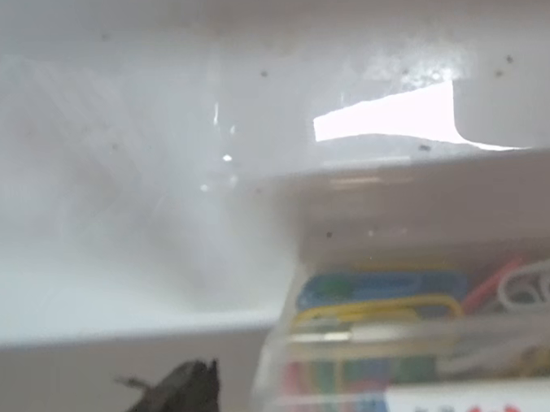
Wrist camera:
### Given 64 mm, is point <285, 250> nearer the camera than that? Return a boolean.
False

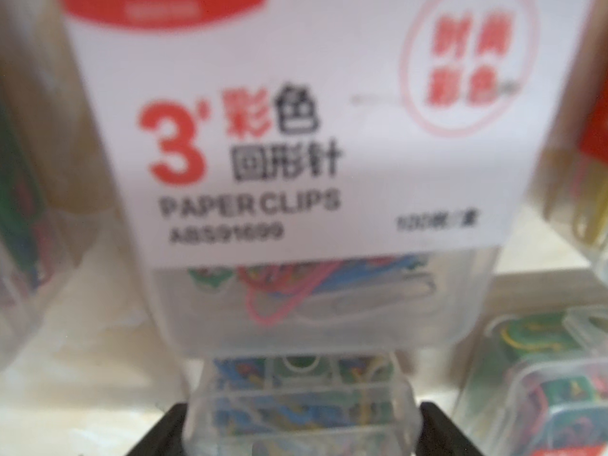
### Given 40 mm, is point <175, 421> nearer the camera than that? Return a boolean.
False

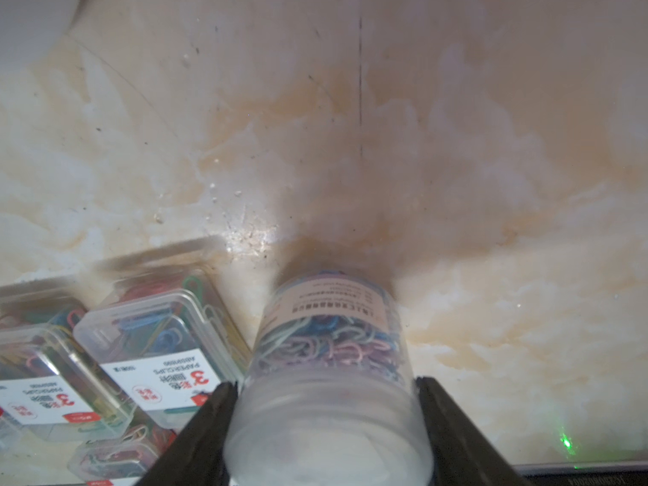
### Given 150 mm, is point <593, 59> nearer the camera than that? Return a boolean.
True

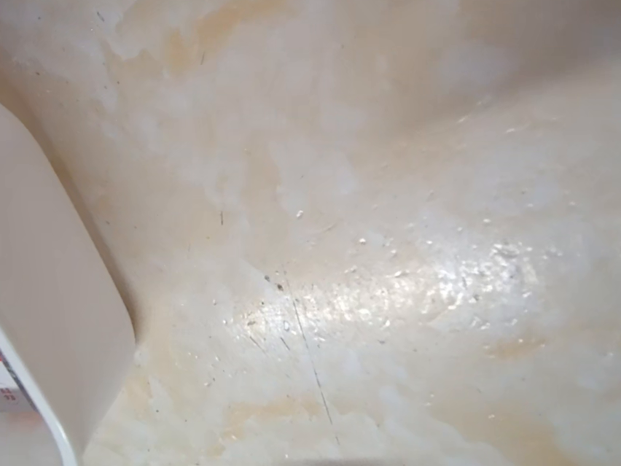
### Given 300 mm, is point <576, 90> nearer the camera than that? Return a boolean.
True

